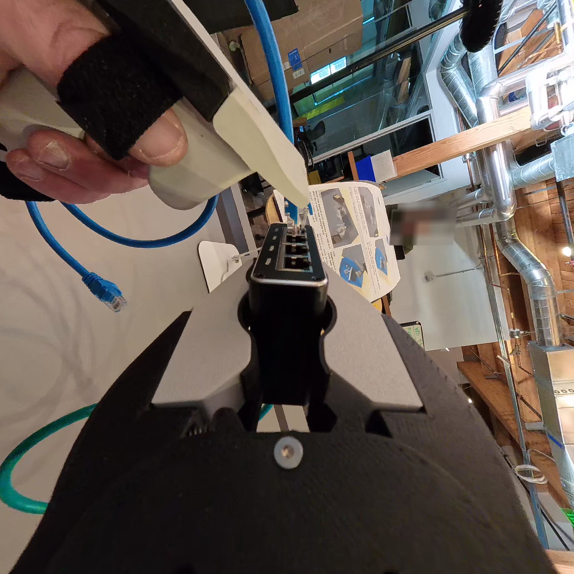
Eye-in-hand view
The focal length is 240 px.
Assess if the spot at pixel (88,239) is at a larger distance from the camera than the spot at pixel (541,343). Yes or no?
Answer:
no
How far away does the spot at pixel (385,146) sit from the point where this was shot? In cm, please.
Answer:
376
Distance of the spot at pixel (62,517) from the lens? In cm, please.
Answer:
4
